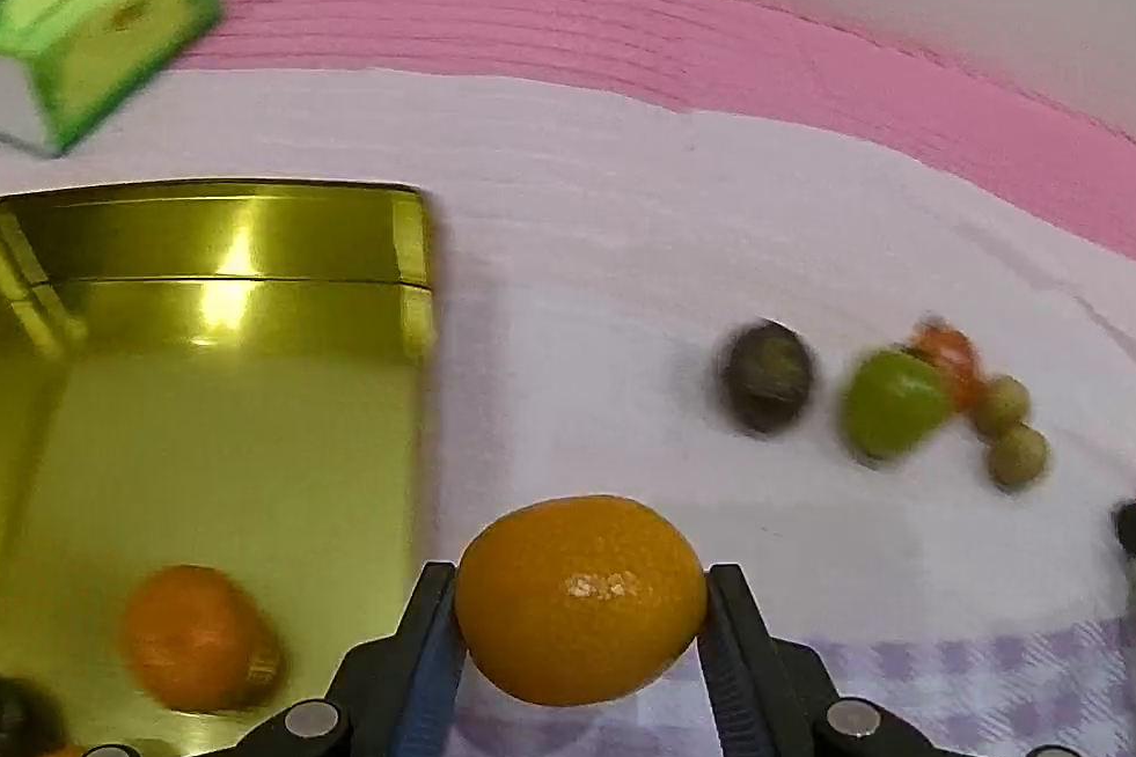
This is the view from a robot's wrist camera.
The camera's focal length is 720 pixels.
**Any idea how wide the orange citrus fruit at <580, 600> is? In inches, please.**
Approximately 1.5 in.

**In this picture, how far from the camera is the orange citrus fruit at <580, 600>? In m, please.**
Close to 0.100 m.

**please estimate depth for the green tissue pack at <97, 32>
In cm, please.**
About 23.7 cm from the camera.

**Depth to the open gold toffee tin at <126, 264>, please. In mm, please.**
Close to 212 mm.

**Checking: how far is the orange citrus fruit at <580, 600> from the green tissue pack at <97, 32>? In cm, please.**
roughly 32.6 cm

